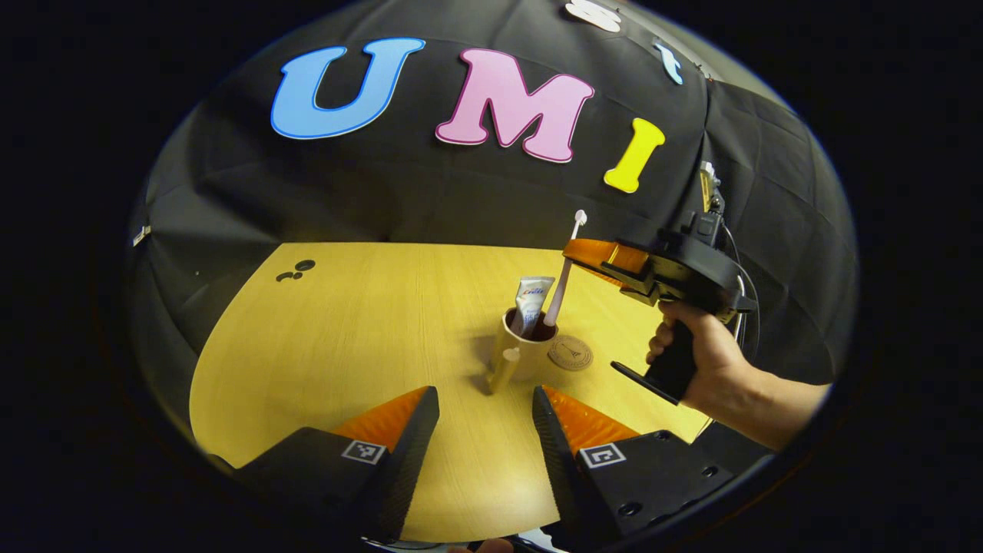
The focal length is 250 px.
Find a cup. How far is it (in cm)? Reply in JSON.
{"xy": [534, 362], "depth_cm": 31.6}
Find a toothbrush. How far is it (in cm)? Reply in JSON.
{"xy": [551, 319], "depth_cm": 29.2}
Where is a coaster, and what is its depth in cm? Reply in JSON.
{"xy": [571, 354], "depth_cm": 39.8}
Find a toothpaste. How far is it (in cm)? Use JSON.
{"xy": [534, 285], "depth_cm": 29.8}
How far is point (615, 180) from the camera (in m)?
0.625
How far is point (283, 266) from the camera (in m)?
0.442
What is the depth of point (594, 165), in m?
0.578
